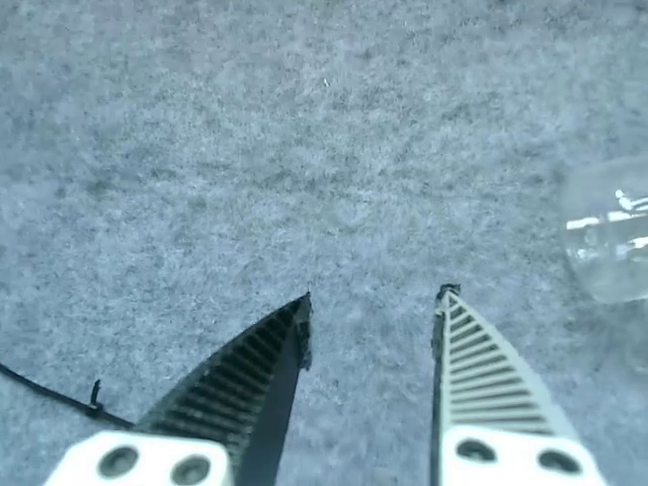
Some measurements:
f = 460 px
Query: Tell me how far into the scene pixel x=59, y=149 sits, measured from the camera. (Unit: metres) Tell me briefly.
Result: It's roughly 0.195 m from the lens.
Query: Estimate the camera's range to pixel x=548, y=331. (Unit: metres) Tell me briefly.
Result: About 0.157 m.
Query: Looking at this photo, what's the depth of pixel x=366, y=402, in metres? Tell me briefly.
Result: That's 0.161 m.
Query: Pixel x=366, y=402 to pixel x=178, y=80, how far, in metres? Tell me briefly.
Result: Around 0.150 m.
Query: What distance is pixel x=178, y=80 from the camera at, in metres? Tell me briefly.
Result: It's roughly 0.194 m from the lens.
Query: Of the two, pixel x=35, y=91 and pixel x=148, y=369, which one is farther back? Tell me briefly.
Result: pixel x=35, y=91
